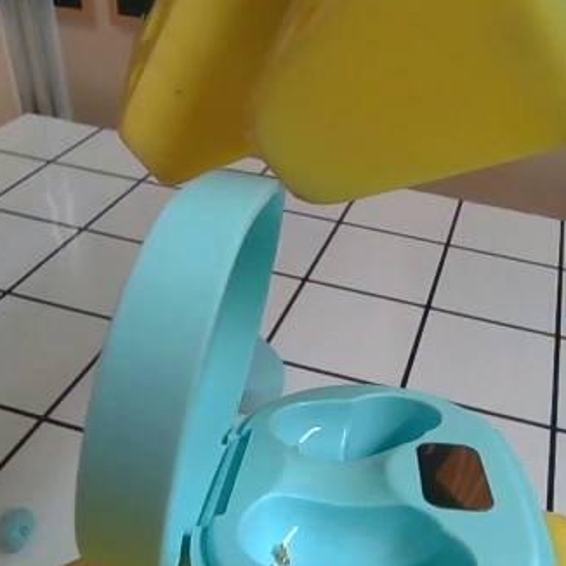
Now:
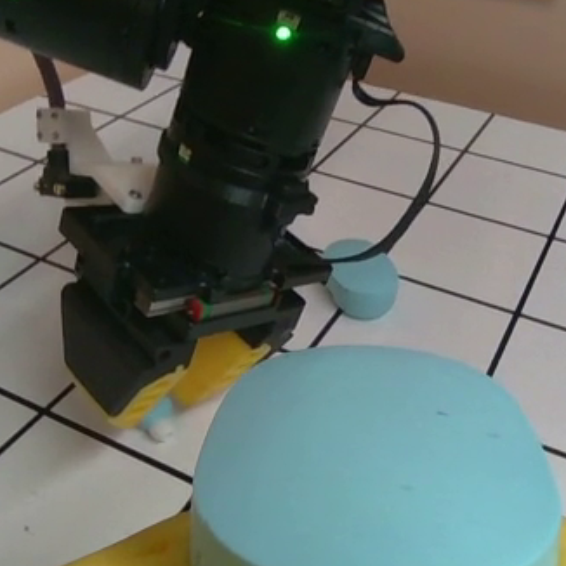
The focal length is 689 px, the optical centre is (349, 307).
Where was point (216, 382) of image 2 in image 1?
hidden
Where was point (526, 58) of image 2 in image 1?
hidden
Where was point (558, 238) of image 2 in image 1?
[434, 308]
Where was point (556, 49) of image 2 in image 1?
hidden
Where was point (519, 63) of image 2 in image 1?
hidden
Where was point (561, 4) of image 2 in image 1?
hidden
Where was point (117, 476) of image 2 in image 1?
out of view
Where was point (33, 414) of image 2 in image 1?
out of view
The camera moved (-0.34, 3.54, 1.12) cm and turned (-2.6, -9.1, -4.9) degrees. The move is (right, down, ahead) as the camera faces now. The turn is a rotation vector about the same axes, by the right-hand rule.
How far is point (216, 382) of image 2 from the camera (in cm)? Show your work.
Match in image 1: hidden, so can't triangulate
Depth by eye ≈ 33.3 cm
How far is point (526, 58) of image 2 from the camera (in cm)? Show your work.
Match in image 1: hidden, so can't triangulate
Depth by eye ≈ 69.4 cm
